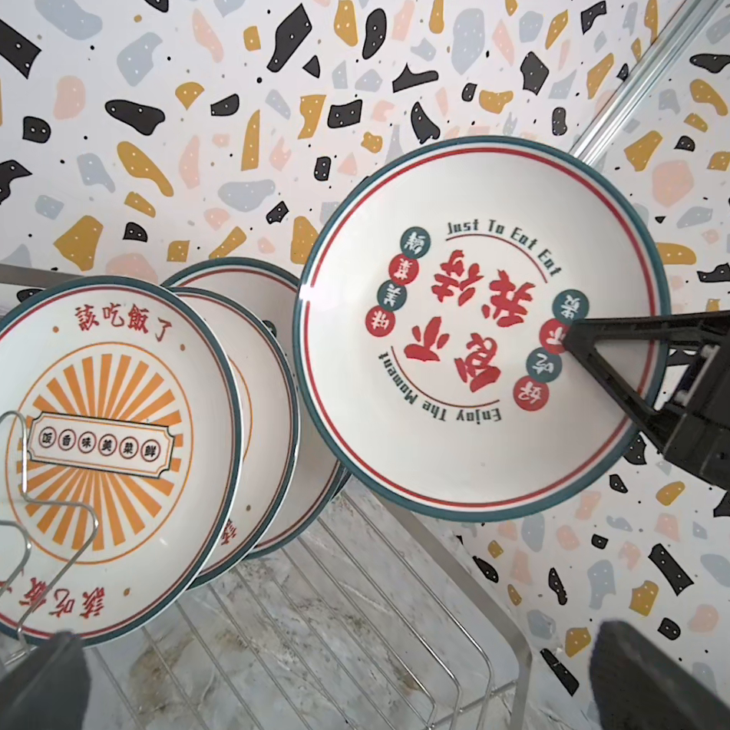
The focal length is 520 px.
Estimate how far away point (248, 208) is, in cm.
58.7
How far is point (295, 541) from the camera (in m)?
0.49
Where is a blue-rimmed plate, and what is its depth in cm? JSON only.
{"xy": [482, 244], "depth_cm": 30.2}
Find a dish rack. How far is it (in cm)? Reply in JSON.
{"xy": [334, 676], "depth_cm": 40.0}
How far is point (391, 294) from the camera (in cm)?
31.7
